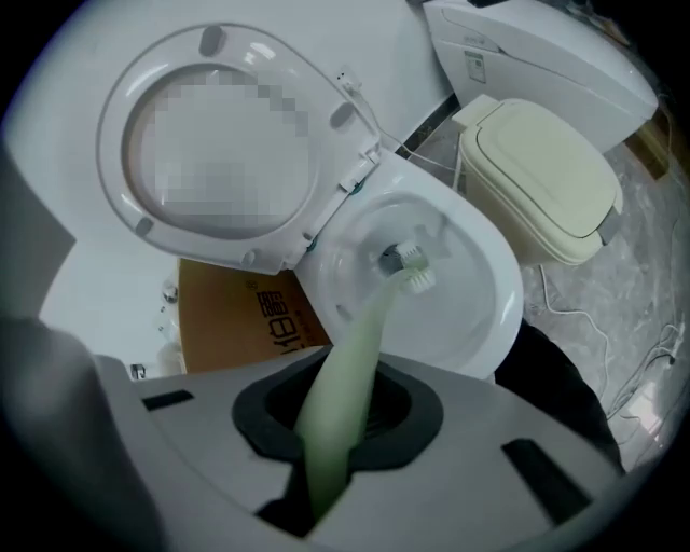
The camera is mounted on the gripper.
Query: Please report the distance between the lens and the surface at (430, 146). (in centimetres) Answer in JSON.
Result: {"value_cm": 56.5}
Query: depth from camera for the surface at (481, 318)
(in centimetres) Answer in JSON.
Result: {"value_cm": 21.3}
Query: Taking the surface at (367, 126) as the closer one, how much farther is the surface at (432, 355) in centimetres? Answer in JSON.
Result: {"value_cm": 6.4}
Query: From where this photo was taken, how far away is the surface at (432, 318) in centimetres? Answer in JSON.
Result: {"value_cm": 32.9}
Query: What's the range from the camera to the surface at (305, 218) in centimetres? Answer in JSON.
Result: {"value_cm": 30.9}
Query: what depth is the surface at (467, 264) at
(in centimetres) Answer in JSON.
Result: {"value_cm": 25.8}
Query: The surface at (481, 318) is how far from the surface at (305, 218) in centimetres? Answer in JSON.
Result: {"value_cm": 36.3}
